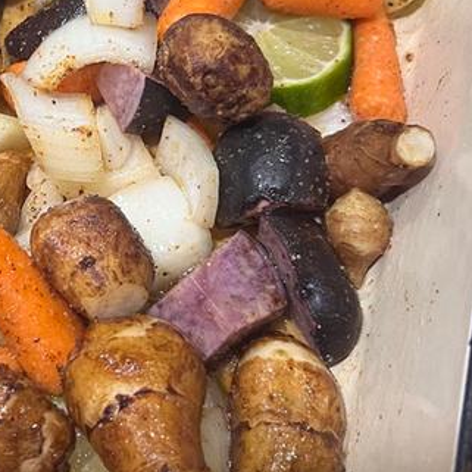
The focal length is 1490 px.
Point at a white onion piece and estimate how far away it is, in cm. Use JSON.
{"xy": [90, 50], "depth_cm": 46.7}
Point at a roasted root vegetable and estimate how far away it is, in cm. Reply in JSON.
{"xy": [149, 435], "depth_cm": 37.4}
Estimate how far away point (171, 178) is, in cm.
45.0
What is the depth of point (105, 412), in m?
0.381
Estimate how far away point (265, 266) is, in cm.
41.7
